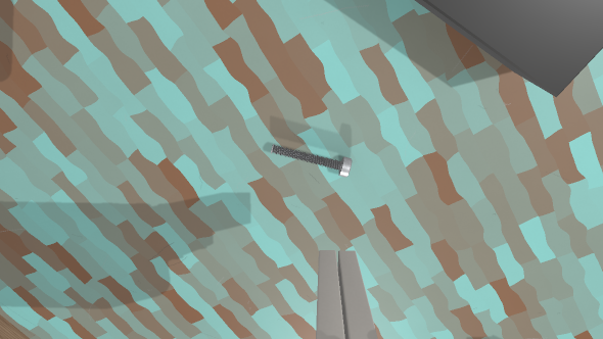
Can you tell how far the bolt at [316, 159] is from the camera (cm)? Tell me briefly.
Close to 19.8 cm.
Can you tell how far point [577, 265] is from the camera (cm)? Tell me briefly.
Close to 22.2 cm.
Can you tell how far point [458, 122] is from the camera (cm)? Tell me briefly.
Close to 19.2 cm.
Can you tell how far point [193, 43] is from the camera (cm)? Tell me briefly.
Close to 18.5 cm.
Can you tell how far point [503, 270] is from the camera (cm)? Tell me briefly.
Close to 22.6 cm.
